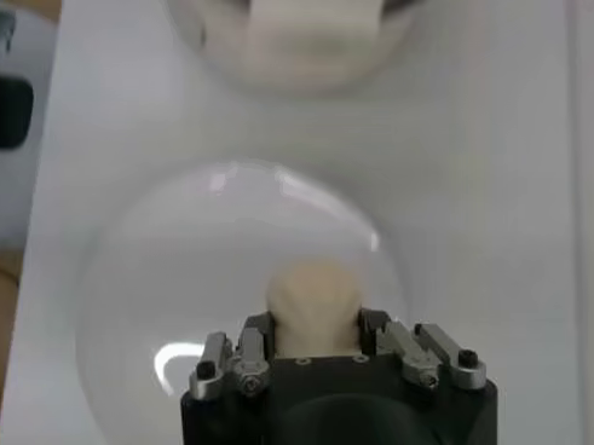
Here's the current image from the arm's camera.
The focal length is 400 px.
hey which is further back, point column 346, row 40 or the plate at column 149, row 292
plate at column 149, row 292
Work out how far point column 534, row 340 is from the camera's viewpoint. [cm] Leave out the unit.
44.7
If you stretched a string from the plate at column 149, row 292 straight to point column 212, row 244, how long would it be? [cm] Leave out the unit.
7.5
